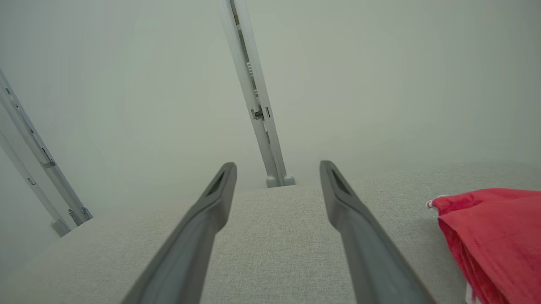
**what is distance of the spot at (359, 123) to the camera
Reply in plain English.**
Somewhere near 666 mm.

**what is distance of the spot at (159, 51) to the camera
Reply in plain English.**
Somewhere near 690 mm.

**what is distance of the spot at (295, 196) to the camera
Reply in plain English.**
Somewhere near 419 mm.

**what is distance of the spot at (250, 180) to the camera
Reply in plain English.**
Somewhere near 829 mm.

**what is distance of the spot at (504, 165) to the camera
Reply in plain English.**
Somewhere near 364 mm.

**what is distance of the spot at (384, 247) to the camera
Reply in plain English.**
Somewhere near 61 mm.

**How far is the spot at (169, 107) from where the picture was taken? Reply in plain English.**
762 mm or so.

